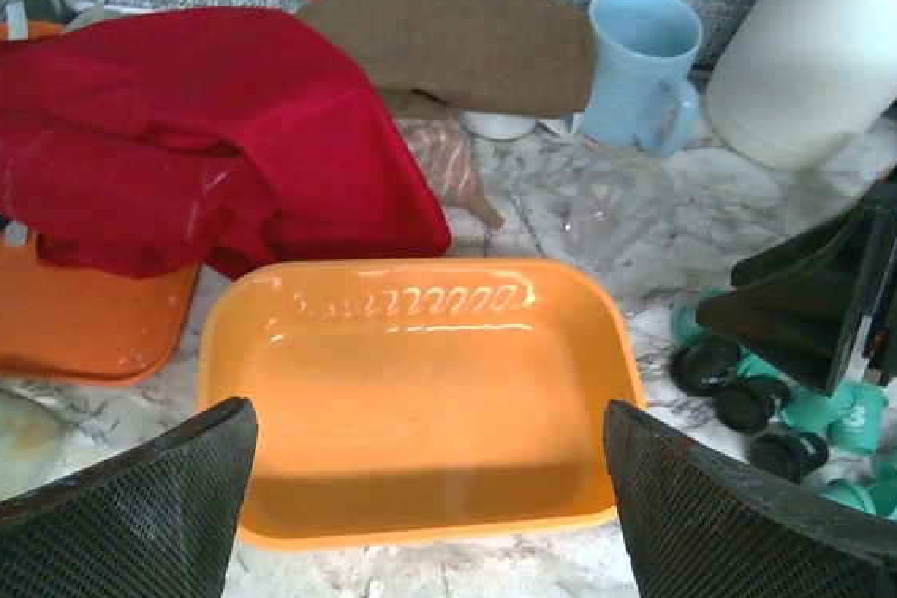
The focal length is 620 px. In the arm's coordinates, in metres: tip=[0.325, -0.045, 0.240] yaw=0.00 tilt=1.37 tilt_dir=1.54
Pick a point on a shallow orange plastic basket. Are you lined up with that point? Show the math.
Shallow orange plastic basket: at (431, 397)
Where the gripper would land if lowered straight down: (375, 539)
Gap right in the picture ≈ 0.034 m
Gap up in the picture ≈ 0.100 m
Picture right, in the arm's axes = (cos(yaw), sin(yaw)) = (cos(0.00), sin(0.00)) = (1.000, 0.000)
Picture up, in the arm's axes = (-sin(yaw), cos(yaw)) = (0.000, 1.000)
Move = gap right × picture right + gap up × picture up = 0.034 × (1.000, 0.000) + 0.100 × (0.000, 1.000) = (0.034, 0.100) m
Target = tip + move = (0.325, -0.045) + (0.034, 0.100) = (0.359, 0.055) m
Distance to move = √(0.034² + 0.100²) = 0.106 m
Lined up (within 0.02 m)? 0.106 ≥ 0.02, so no
